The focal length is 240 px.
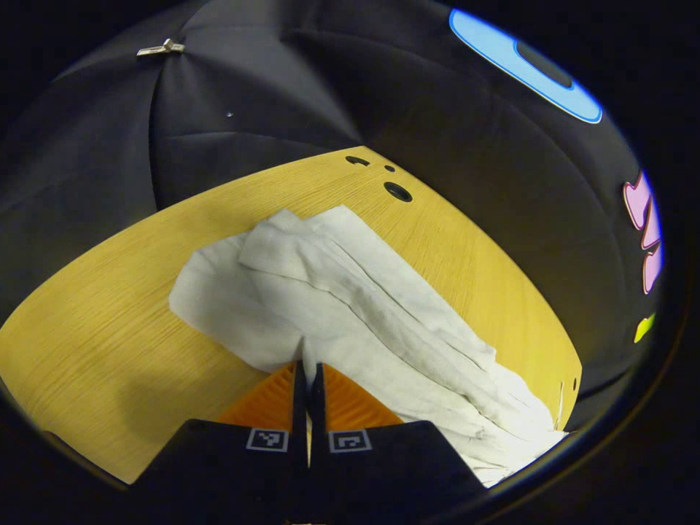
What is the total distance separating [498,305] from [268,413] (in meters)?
0.331

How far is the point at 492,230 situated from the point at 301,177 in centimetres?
39.7

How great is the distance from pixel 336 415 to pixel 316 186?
0.281m

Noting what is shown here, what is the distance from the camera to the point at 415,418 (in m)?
0.133

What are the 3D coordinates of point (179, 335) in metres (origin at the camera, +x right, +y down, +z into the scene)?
(-0.108, 0.055, 0.115)

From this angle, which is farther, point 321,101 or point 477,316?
point 321,101

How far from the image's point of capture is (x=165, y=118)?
25.3 cm

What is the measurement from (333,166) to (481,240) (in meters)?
0.311

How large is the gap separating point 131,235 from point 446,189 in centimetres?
51.9

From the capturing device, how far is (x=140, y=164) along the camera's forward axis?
284mm

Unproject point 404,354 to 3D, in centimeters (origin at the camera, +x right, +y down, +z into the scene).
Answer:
(4.5, 8.1, 16.7)

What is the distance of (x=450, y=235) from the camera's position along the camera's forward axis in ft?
1.137

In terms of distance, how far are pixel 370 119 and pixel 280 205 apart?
35.0cm

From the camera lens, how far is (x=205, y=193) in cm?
20.2

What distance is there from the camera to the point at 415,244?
0.288 m

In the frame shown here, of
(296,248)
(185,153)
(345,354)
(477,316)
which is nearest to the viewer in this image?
(345,354)

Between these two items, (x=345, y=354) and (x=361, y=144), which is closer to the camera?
(x=345, y=354)

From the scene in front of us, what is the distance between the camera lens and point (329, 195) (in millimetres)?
284

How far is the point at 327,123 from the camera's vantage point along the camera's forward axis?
0.430m

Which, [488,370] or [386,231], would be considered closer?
[488,370]

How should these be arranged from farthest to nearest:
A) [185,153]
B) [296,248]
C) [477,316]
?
1. [185,153]
2. [477,316]
3. [296,248]

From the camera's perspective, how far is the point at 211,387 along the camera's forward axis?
0.340ft

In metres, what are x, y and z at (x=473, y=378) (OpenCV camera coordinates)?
(0.123, 0.120, 0.173)
